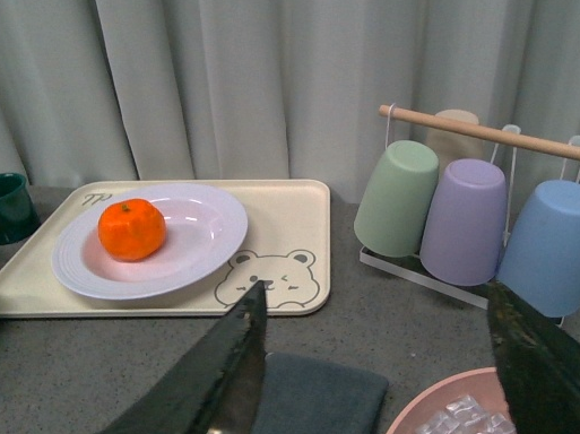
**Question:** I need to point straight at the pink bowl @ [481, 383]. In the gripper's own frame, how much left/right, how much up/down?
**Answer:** 91 millimeters right, 192 millimeters down.

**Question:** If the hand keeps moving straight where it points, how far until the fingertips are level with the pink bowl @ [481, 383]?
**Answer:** Approx. 119 millimeters.

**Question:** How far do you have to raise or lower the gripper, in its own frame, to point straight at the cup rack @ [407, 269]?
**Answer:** 264 millimeters down.

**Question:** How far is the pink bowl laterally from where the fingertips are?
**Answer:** 91 millimeters right.

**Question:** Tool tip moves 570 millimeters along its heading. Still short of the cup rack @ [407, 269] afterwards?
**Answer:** No.

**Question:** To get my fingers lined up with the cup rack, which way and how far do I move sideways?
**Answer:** 77 millimeters right.

